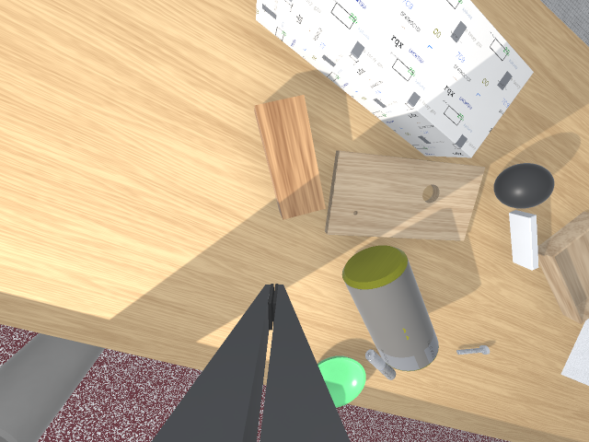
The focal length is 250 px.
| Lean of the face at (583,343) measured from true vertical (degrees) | 45 deg |
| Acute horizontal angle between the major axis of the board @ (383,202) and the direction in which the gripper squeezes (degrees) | 6 deg |
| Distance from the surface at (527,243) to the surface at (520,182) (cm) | 9.1 centimeters |
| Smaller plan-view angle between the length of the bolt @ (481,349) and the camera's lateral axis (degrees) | 3 deg |
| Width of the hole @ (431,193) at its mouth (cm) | 2.0 centimeters |
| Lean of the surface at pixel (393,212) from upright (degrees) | 90 deg |
